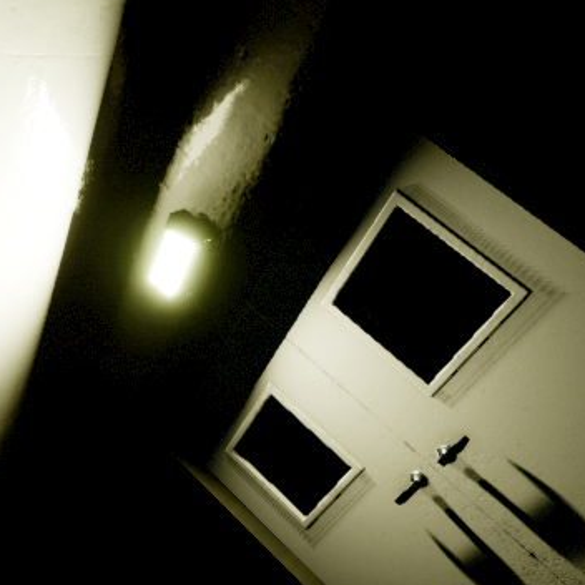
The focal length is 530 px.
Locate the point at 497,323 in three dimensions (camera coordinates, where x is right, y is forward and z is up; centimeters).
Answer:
(98, 248, -14)

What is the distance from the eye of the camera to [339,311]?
294cm

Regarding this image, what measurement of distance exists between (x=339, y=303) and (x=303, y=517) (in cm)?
169

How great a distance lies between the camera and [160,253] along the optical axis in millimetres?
3130

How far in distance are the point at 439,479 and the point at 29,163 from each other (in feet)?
8.90

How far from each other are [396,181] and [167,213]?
146cm

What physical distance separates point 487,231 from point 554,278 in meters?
0.35

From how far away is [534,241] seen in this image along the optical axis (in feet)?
7.45

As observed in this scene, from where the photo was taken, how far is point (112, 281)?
148 inches

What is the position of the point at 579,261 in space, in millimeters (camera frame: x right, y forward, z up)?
(1233, 2199, 135)

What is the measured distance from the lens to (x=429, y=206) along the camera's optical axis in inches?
97.2

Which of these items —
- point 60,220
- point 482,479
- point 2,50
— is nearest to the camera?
point 2,50

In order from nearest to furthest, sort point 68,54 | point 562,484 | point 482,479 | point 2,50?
point 2,50, point 68,54, point 562,484, point 482,479

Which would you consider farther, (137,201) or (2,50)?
(137,201)

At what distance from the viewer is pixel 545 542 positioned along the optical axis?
278 centimetres

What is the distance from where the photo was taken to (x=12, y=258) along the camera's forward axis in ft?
9.85

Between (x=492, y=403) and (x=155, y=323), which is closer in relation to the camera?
(x=492, y=403)

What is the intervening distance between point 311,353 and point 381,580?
5.38ft

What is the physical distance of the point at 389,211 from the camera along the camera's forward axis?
2.57 m

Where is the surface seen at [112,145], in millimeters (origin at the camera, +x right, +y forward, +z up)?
(-987, 2974, 822)

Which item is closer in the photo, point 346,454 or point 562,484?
point 562,484

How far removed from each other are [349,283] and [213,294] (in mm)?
887

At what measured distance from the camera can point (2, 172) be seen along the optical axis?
254 cm
